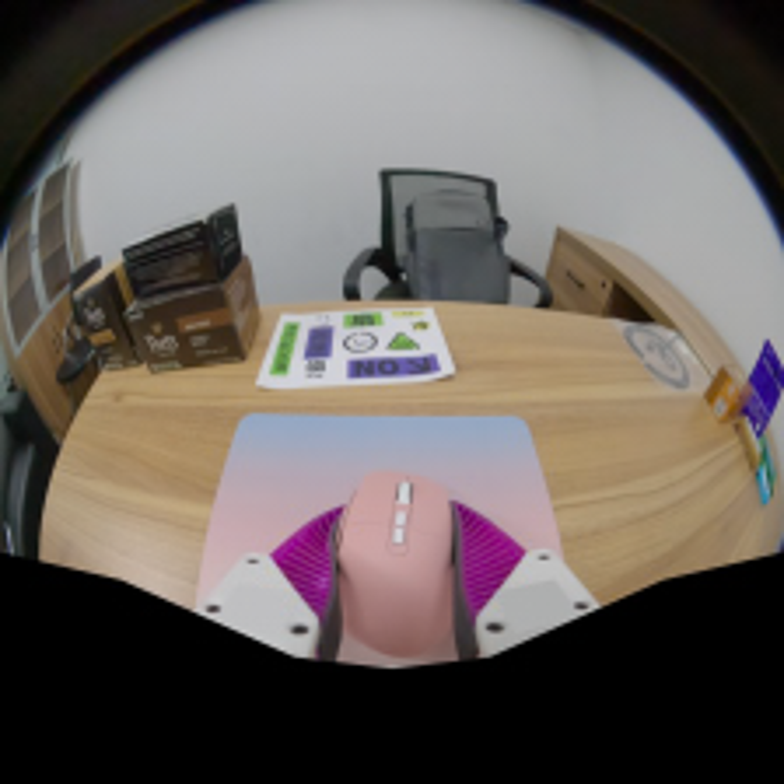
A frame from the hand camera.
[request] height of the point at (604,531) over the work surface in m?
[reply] The point at (604,531) is 0.000 m above the work surface.
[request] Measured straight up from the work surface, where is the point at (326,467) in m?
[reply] Relative to the work surface, the height of the point at (326,467) is 0.000 m.
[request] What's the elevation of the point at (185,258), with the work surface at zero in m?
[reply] The point at (185,258) is 0.133 m above the work surface.
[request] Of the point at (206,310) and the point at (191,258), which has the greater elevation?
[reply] Of the point at (206,310) and the point at (191,258), the point at (191,258) is higher.
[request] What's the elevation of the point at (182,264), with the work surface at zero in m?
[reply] Measured up from the work surface, the point at (182,264) is at 0.127 m.
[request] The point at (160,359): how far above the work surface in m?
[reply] Relative to the work surface, the height of the point at (160,359) is 0.022 m.
